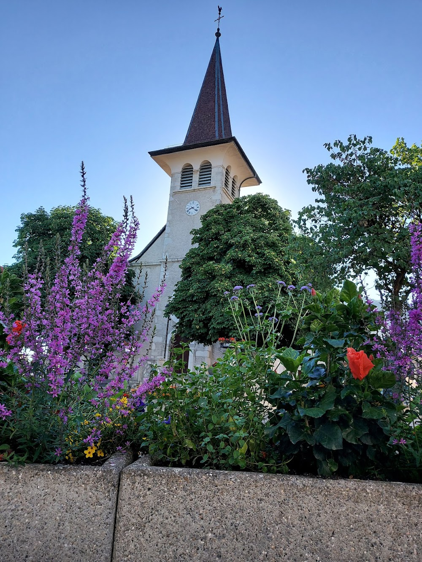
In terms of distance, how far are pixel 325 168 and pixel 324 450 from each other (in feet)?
35.0

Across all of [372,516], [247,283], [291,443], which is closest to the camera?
[372,516]

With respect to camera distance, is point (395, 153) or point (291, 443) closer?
point (291, 443)

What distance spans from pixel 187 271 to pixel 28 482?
15101mm

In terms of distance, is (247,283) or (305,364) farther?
(247,283)

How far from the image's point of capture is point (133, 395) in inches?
87.7

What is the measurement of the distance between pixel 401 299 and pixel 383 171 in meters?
10.1

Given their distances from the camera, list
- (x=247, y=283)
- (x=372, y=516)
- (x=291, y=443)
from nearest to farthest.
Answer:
(x=372, y=516), (x=291, y=443), (x=247, y=283)

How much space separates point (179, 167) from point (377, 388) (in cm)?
2125

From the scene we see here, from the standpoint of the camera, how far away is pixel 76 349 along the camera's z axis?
6.70 ft

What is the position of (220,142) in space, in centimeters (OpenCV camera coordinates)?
(47, -713, 2023)

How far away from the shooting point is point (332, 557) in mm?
1597

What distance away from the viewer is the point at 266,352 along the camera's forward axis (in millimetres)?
2531

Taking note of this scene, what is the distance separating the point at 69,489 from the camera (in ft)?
5.73

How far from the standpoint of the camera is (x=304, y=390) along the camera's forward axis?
6.68 ft

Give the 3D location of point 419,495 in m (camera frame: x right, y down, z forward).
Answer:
(0.87, 0.89, 1.63)

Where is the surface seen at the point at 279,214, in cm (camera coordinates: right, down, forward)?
(304, -292, 1733)

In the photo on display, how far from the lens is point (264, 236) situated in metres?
16.1

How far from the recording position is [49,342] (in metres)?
1.88

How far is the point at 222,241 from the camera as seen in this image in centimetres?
1641

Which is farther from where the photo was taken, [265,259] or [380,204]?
[265,259]

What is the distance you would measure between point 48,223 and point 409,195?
18263mm

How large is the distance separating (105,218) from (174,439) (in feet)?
77.3
